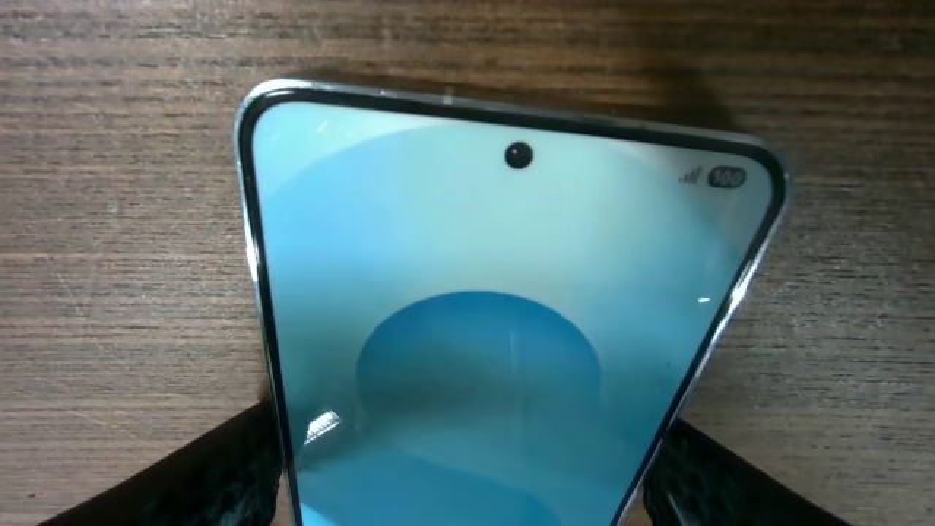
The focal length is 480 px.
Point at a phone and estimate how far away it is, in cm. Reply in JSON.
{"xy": [504, 249], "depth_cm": 6.5}
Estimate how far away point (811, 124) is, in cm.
6.4
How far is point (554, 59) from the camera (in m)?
0.06
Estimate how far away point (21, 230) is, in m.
0.07
